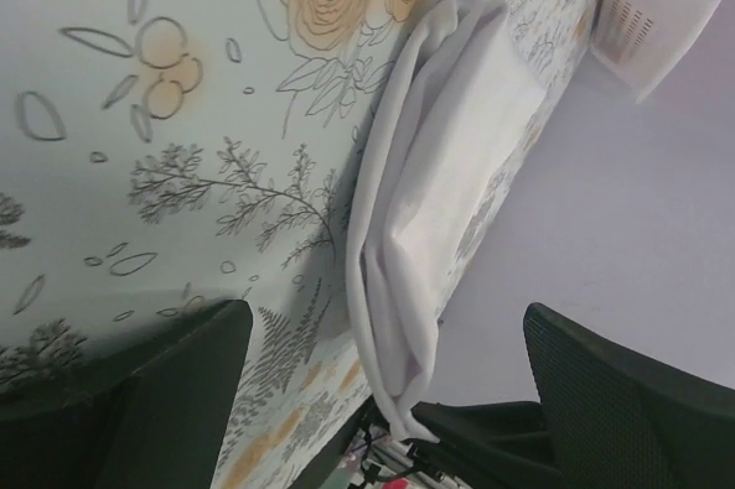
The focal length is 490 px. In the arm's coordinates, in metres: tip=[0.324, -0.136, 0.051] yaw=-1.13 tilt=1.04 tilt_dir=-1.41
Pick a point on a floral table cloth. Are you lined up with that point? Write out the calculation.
Floral table cloth: pixel (191, 93)
Spot straight below the gripper: (279, 250)
Error right in the picture ≈ -0.003 m
Error up in the picture ≈ 0.073 m
Picture right, in the arm's axes = (cos(yaw), sin(yaw)) = (cos(-1.13), sin(-1.13)) = (0.427, -0.904)
Picture up, in the arm's axes = (-sin(yaw), cos(yaw)) = (0.904, 0.427)
Move = error right × picture right + error up × picture up = -0.003 × (0.427, -0.904) + 0.073 × (0.904, 0.427) = (0.065, 0.034) m
Target = tip + move = (0.324, -0.136) + (0.065, 0.034) = (0.389, -0.102) m
Distance to move = √(0.065² + 0.034²) = 0.073 m
Lined up (within 0.02 m)? 0.073 ≥ 0.02, so no
